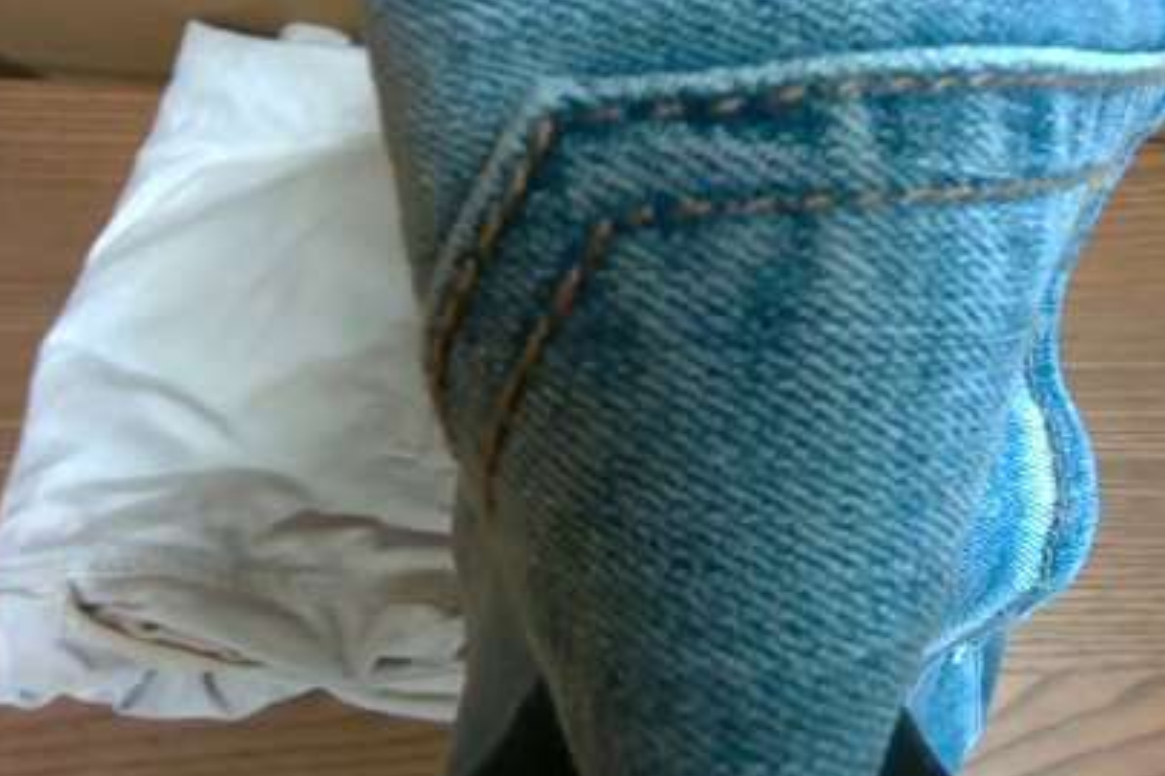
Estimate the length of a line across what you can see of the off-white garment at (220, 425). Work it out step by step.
Real size: about 27.3 cm
Opposite edges: (211, 714), (234, 36)
Apparent size = sqrt((234 - 211)^2 + (714 - 36)^2) = 678 px
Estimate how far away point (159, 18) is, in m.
0.405
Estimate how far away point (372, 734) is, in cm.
35.9
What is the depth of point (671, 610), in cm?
6.6
